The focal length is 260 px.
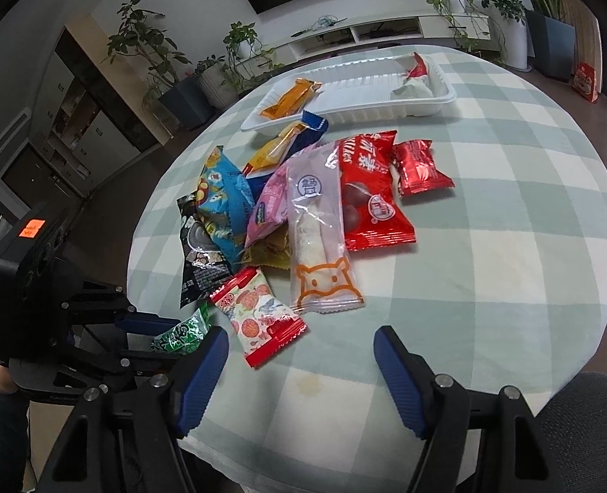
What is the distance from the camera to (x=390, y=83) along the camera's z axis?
1.034ft

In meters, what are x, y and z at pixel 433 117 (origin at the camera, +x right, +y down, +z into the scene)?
(0.145, -0.147, 0.233)

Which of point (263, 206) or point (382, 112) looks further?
point (382, 112)

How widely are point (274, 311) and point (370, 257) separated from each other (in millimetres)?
74

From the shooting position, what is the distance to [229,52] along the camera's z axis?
5.631 feet

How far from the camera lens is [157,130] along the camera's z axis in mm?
2497

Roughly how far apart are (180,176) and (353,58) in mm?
419

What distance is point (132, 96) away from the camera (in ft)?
6.870

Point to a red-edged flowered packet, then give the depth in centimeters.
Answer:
[261, 312], 16.1 centimeters

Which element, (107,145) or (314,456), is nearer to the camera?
(314,456)

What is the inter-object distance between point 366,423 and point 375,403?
1.2 cm

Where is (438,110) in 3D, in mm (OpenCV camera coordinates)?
(149, -153, 225)

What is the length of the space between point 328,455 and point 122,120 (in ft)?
11.913

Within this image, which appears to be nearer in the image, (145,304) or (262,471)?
(262,471)

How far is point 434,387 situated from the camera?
0.065 meters

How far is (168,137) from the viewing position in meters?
2.636

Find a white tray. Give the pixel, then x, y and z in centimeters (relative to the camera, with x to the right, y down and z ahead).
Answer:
[340, 112], at (4.2, -15.2, 25.8)

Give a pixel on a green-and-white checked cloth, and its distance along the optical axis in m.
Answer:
[507, 225], 0.138 m

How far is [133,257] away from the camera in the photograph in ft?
1.033

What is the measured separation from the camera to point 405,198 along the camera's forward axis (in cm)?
18.6

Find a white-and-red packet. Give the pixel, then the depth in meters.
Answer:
(413, 79), 0.226 meters

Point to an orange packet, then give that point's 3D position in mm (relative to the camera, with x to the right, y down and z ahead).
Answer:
[290,97], at (-18, -223, 334)

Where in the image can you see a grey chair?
(582, 412)
